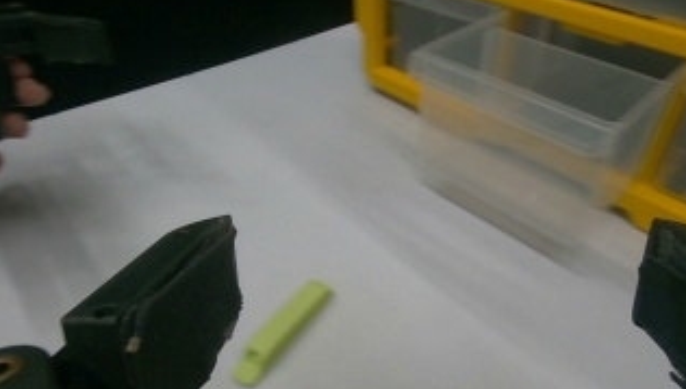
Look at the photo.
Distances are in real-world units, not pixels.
**Question:** How far do you reckon point (70, 300) is from point (192, 364)?
**Answer:** 24.2 cm

**Question:** Any idea how far point (491, 27) is from point (446, 318)?
**Answer:** 18.7 cm

**Question:** Could you check which is nearer to the camera, point (192, 364) or point (446, 318)?
**Answer:** point (192, 364)

**Question:** What is the depth value of point (506, 224)?
**Answer:** 30.2 cm

**Question:** how far away is point (70, 300) from the camera in this shot
**Answer:** 27.4 cm

**Question:** Estimate the camera's range to point (394, 198).
**Answer:** 32.8 cm

**Question:** I'd like the distance from the camera to point (456, 257).
**Answer:** 28.2 cm

